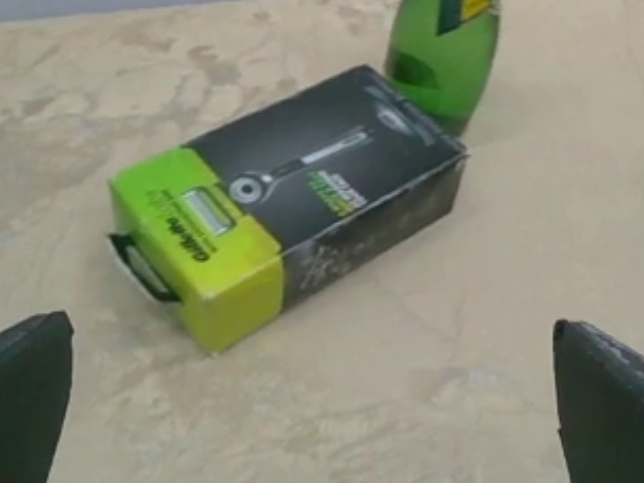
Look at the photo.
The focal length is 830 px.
Is the spot at pixel (x=20, y=433) or the spot at pixel (x=452, y=195) the nearer one?
Depth-wise, of the spot at pixel (x=20, y=433) and the spot at pixel (x=452, y=195), the nearer is the spot at pixel (x=20, y=433).
What distance separates the spot at pixel (x=388, y=276) from the camera?
The distance from the camera to the spot at pixel (x=388, y=276) comes out to 0.480 meters.
Tell me the distance from the viewpoint to the spot at pixel (x=70, y=263).
From the viewpoint of this photo, the spot at pixel (x=70, y=263) is 0.468 meters away.
